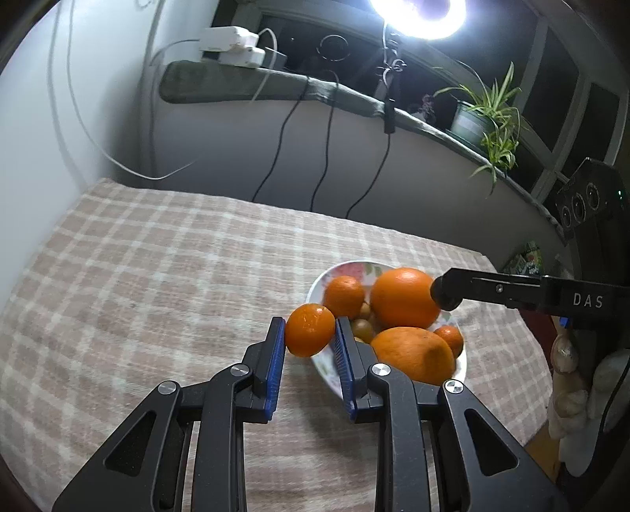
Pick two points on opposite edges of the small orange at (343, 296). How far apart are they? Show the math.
Real size ≈ 3.4 cm
Edges: (324, 293), (363, 300)
Apparent size = √((363 − 324)² + (300 − 293)²) = 40 px
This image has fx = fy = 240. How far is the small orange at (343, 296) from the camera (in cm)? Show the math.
Distance = focal length × real size ÷ apparent size = 240 × 3.4 ÷ 40 = 20.4 cm
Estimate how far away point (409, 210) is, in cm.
53.0
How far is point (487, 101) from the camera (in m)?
0.419
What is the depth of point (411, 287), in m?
0.208
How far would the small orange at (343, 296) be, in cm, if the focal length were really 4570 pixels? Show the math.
Distance = focal length × real size ÷ apparent size = 4570 × 3.4 ÷ 40 = 388.4 cm
